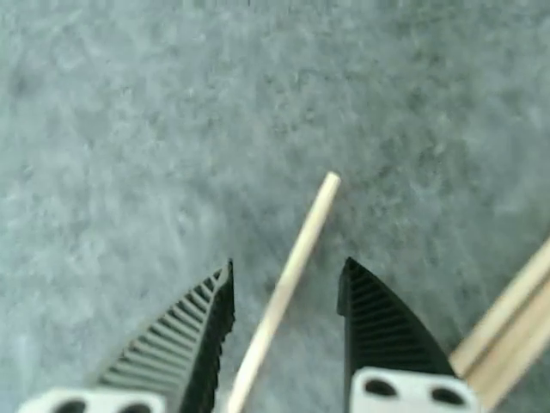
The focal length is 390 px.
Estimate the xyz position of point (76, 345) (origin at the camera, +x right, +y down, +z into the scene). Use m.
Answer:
(-0.077, 0.053, 0.151)

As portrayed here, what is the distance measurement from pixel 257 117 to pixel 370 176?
0.047 metres

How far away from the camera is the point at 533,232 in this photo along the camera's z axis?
130 mm

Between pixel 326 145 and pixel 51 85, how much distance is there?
112mm

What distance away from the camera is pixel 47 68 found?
0.515ft

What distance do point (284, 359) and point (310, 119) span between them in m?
0.087

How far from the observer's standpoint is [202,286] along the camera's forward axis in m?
0.112

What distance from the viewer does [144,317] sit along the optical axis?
5.78 inches

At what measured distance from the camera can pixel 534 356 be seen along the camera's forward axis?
0.125 meters

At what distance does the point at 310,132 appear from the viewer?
5.56 inches

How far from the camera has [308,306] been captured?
0.139 meters

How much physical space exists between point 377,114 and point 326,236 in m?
0.047

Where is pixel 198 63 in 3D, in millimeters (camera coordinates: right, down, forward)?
(-29, -56, 148)

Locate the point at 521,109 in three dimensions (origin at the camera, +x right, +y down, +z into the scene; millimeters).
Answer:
(82, -33, 129)

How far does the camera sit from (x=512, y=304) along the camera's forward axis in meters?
0.125

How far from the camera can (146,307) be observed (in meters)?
0.146

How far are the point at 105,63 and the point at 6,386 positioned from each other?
0.450 ft
